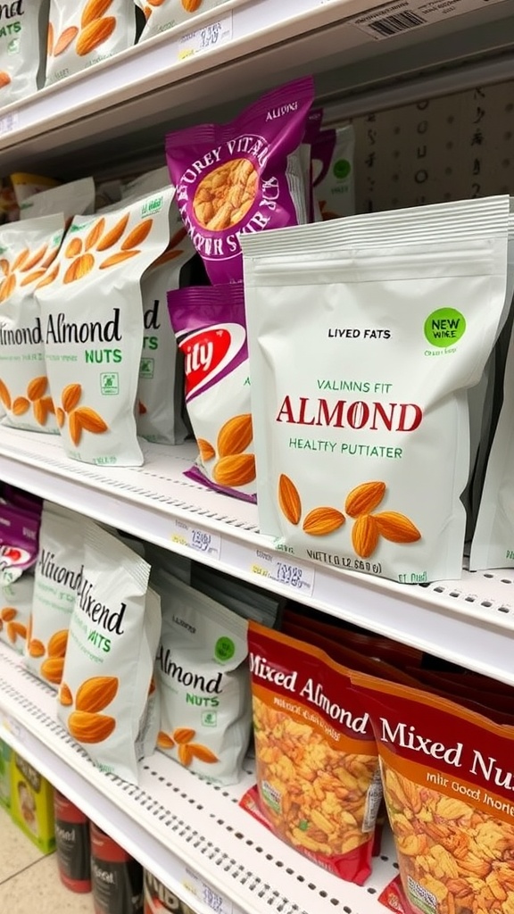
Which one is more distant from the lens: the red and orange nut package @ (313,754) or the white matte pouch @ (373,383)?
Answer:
Of the red and orange nut package @ (313,754) and the white matte pouch @ (373,383), the one sitting further away is the red and orange nut package.
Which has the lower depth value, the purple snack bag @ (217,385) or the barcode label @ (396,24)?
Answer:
Of the purple snack bag @ (217,385) and the barcode label @ (396,24), nearest the camera position is the barcode label.
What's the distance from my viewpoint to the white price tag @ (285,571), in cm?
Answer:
From where the picture was taken, the white price tag @ (285,571) is about 66.3 centimetres away.
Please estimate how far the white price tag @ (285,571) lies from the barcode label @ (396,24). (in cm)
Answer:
The white price tag @ (285,571) and the barcode label @ (396,24) are 38.3 centimetres apart.
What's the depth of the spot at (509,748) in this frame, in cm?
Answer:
Measured from the camera, the spot at (509,748) is 61.5 centimetres away.
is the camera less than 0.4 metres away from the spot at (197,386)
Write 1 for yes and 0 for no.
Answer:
0
